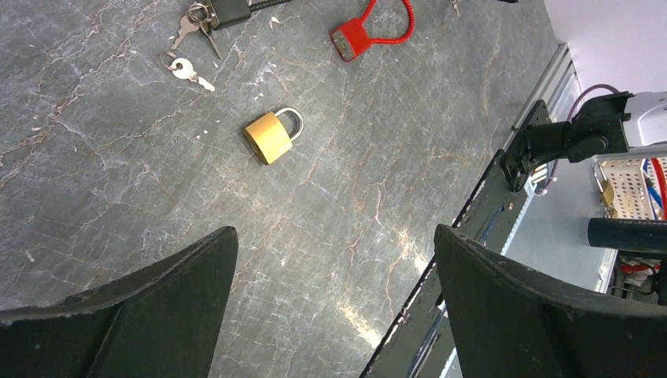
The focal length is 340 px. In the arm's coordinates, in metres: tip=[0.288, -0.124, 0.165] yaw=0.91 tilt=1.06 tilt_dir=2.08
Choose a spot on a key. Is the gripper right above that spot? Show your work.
Key: pixel (188, 27)
Going straight down, the gripper lands at: (226, 221)
Error right in the image ≈ -0.032 m
Error up in the image ≈ 0.151 m
Image right, in the arm's axes = (cos(yaw), sin(yaw)) = (cos(0.91), sin(0.91)) = (0.614, 0.790)
Image up, in the arm's axes = (-sin(yaw), cos(yaw)) = (-0.790, 0.614)
Move = error right × image right + error up × image up = -0.032 × (0.614, 0.790) + 0.151 × (-0.790, 0.614) = (-0.139, 0.067) m
Target = tip + move = (0.288, -0.124) + (-0.139, 0.067) = (0.149, -0.057) m
Distance to move = √((-0.139)² + 0.067²) = 0.154 m
Lined up (within 0.02 m)? 0.154 ≥ 0.02, so no
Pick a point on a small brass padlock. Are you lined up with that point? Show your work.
Small brass padlock: pixel (270, 139)
Going straight down, the gripper lands at: (226, 221)
Error right in the image ≈ 0.032 m
Error up in the image ≈ 0.068 m
Image right, in the arm's axes = (cos(yaw), sin(yaw)) = (cos(0.91), sin(0.91)) = (0.614, 0.790)
Image up, in the arm's axes = (-sin(yaw), cos(yaw)) = (-0.790, 0.614)
Move = error right × image right + error up × image up = 0.032 × (0.614, 0.790) + 0.068 × (-0.790, 0.614) = (-0.034, 0.067) m
Target = tip + move = (0.288, -0.124) + (-0.034, 0.067) = (0.254, -0.057) m
Distance to move = √((-0.034)² + 0.067²) = 0.075 m
Lined up (within 0.02 m)? 0.075 ≥ 0.02, so no
